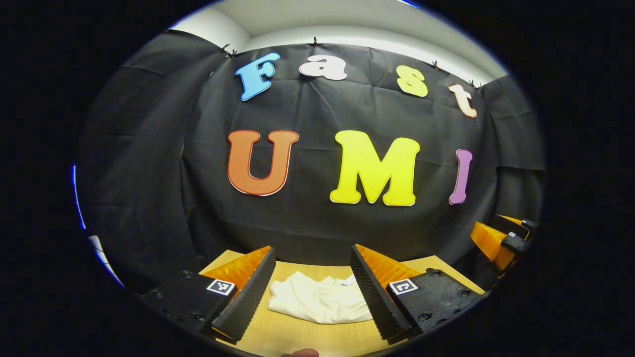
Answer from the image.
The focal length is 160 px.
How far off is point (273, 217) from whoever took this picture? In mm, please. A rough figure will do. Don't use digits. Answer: five hundred eighty-three millimetres
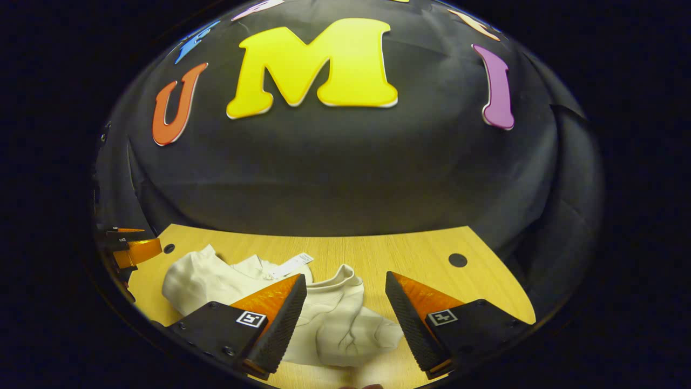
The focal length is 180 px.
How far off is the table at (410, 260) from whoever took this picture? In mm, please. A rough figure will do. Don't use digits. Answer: three hundred fifty-nine millimetres
